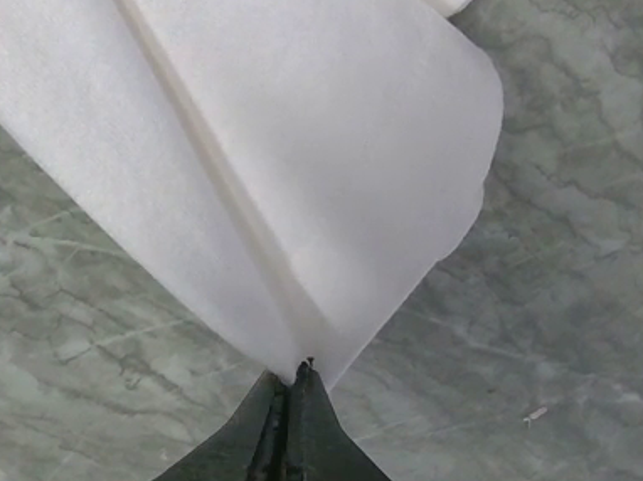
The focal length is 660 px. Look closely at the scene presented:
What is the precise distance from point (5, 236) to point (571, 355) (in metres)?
0.170

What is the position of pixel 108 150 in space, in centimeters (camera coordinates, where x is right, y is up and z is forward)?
(-5.1, 2.1, 16.0)

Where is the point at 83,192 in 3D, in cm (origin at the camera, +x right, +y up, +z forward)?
(-5.9, 1.2, 16.6)

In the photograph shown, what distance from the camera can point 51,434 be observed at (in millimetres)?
206

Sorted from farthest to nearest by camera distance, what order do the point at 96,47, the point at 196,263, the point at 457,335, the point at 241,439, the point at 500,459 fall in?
the point at 500,459
the point at 457,335
the point at 196,263
the point at 96,47
the point at 241,439

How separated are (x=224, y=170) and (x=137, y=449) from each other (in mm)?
105

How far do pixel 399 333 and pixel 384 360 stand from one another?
0.036 ft

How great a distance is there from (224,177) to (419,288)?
6.5cm

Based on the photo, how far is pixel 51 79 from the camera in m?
0.152

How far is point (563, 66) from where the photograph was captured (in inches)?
6.39

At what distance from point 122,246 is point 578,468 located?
7.11 inches

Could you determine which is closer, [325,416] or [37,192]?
[325,416]

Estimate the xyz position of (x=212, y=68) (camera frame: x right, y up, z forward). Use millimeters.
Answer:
(-25, 39, 155)

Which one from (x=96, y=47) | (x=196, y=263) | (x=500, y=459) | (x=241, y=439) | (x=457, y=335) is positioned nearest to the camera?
(x=241, y=439)

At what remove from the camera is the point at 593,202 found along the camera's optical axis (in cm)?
18.2

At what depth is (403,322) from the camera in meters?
0.196

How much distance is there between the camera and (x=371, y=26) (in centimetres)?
15.4

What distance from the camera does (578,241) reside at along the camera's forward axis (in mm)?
188

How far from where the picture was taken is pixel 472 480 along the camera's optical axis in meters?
0.236

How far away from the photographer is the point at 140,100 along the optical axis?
15.5 cm

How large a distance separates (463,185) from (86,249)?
10.1 cm

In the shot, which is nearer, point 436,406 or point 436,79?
point 436,79

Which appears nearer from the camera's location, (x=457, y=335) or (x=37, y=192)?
(x=37, y=192)
